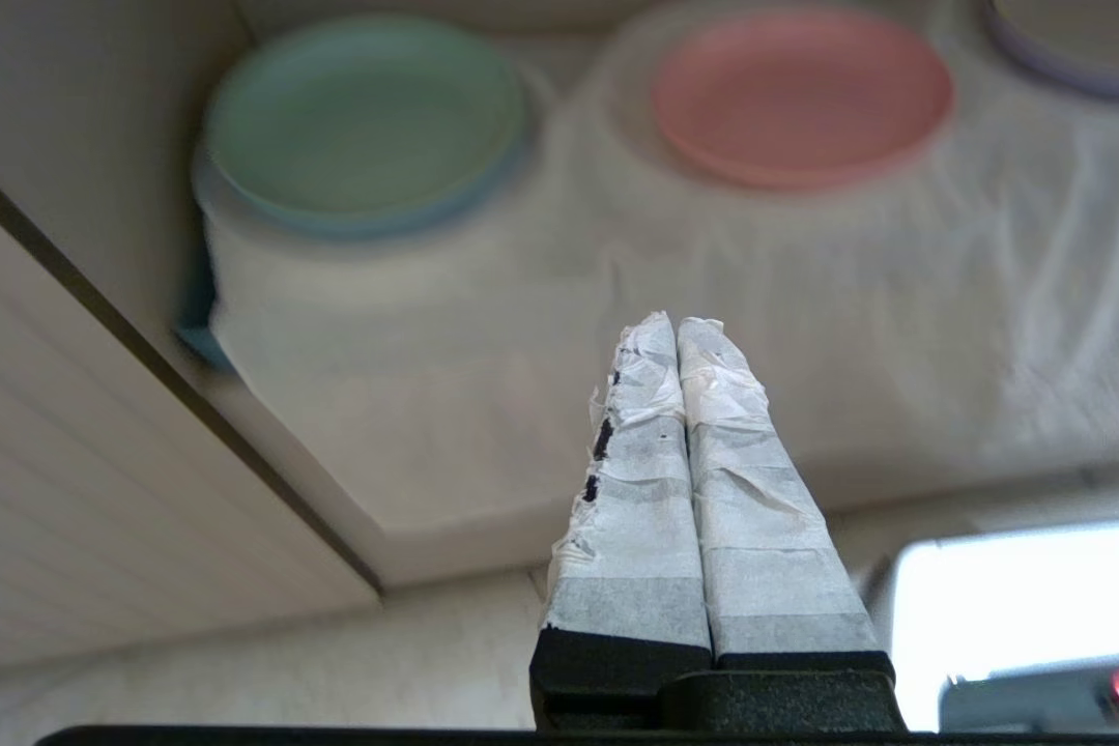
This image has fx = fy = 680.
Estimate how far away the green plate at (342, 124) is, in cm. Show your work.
True size ≈ 19.9 cm
Opposite edges: (213, 160), (516, 77)
Apparent size = √((516 − 213)² + (160 − 77)²) = 314 px
Distance = focal length × true size ÷ apparent size = 680 × 19.9 ÷ 314 = 43.1 cm
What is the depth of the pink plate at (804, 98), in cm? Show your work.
True size ≈ 19.9 cm
Opposite edges: (654, 105), (952, 92)
Apparent size = √((952 − 654)² + (105 − 92)²) = 298 px
Distance = focal length × true size ÷ apparent size = 680 × 19.9 ÷ 298 = 45.4 cm
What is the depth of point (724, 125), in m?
0.461
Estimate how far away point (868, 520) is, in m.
0.770
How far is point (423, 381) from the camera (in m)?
0.436
